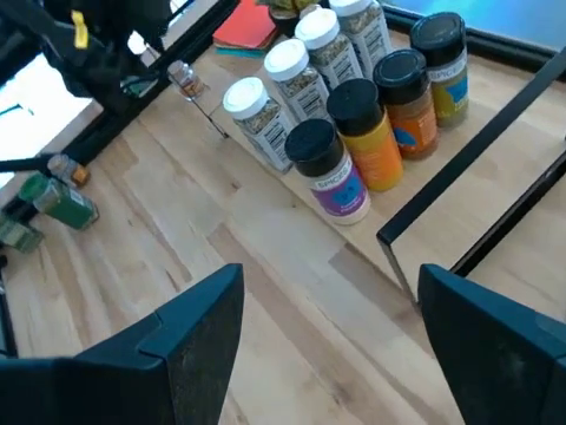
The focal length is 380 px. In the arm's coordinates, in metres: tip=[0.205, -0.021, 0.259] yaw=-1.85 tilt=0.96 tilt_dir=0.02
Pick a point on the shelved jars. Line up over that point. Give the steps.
Shelved jars: at (343, 108)
Spot straight below the gripper: (436, 387)
Error right in the picture ≈ -0.020 m
Error up in the picture ≈ 0.191 m
Picture right, in the arm's axes = (cos(yaw), sin(yaw)) = (cos(-1.85), sin(-1.85)) = (-0.276, -0.961)
Picture up, in the arm's axes = (-sin(yaw), cos(yaw)) = (0.961, -0.276)
Move = error right × picture right + error up × picture up = -0.020 × (-0.276, -0.961) + 0.191 × (0.961, -0.276) = (0.189, -0.033) m
Target = tip + move = (0.205, -0.021) + (0.189, -0.033) = (0.394, -0.054) m
Distance to move = √(0.189² + (-0.033)²) = 0.192 m
Lined up already (within 0.02 m)? 0.192 ≥ 0.02, so no
